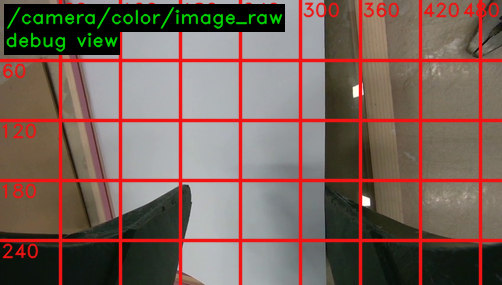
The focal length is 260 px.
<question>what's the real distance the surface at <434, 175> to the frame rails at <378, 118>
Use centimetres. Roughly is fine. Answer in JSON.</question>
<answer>{"answer_cm": 5}</answer>
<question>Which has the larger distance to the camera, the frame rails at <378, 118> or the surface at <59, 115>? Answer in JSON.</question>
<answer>{"answer": "surface at <59, 115>"}</answer>
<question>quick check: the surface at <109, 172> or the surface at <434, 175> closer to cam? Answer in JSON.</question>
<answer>{"answer": "surface at <434, 175>"}</answer>
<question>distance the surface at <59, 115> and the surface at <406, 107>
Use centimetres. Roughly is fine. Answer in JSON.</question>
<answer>{"answer_cm": 42}</answer>
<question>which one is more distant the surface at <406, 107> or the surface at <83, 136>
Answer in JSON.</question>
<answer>{"answer": "surface at <83, 136>"}</answer>
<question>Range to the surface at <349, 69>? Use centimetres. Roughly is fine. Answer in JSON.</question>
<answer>{"answer_cm": 18}</answer>
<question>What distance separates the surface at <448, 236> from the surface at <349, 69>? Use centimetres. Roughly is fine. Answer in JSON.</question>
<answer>{"answer_cm": 13}</answer>
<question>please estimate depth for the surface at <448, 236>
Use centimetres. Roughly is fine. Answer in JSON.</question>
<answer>{"answer_cm": 17}</answer>
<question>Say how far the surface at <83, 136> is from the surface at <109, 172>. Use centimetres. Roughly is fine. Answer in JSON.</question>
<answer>{"answer_cm": 5}</answer>
